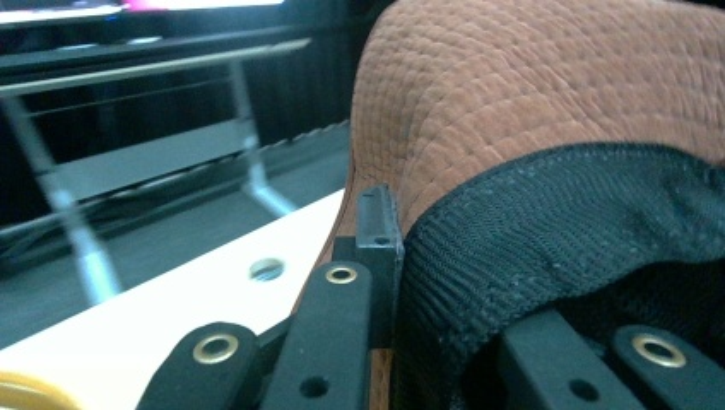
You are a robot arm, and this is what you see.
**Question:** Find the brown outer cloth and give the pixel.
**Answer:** (529, 94)

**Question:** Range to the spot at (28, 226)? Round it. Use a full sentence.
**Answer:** From where the picture was taken, the spot at (28, 226) is about 5 feet away.

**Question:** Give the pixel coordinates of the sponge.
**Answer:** I'd need a view that shows the sponge, and this one doesn't.

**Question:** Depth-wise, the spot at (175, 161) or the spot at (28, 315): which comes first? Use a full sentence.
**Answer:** Comparing the spot at (175, 161) with the spot at (28, 315), the nearer to the camera is the spot at (28, 315).

